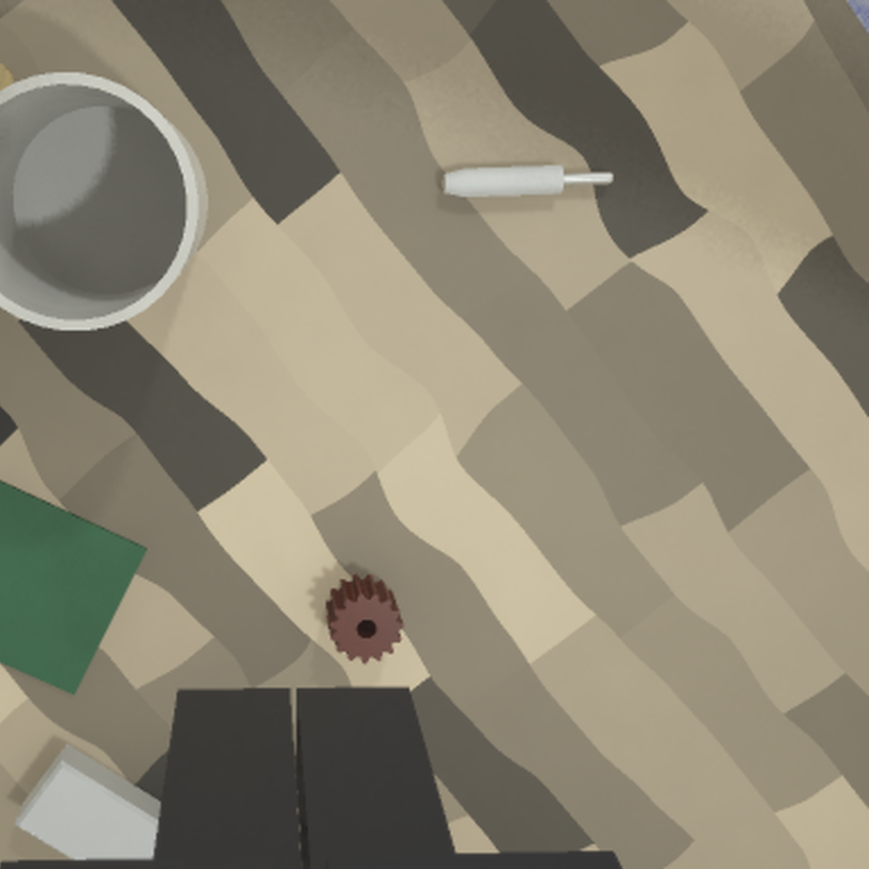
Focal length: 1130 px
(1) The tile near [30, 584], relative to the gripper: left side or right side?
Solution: left
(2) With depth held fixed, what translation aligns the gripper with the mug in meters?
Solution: left: 0.069 metres; up: 0.046 metres
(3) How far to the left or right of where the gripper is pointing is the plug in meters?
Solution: right: 0.085 metres
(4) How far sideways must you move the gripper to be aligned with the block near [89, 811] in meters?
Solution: left: 0.067 metres
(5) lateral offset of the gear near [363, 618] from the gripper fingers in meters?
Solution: right: 0.033 metres
